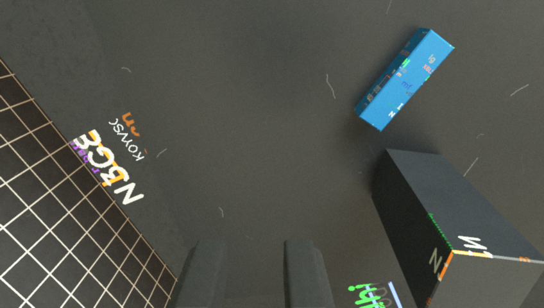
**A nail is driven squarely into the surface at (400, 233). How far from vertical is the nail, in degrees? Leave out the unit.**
90

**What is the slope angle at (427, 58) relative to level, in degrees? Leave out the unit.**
0

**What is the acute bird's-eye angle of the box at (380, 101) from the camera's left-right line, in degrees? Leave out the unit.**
57

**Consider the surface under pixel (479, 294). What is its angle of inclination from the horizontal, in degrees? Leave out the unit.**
0

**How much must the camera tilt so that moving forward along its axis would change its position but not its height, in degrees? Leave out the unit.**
64

